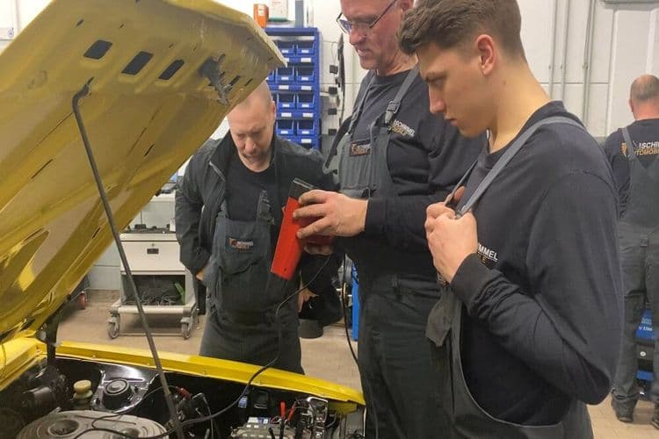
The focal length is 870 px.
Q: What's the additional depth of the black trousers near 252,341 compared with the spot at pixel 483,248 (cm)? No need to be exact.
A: approximately 113cm
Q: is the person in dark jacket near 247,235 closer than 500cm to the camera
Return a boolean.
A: true
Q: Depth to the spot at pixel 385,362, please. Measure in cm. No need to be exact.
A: approximately 295cm
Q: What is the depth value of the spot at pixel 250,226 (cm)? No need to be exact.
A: approximately 338cm
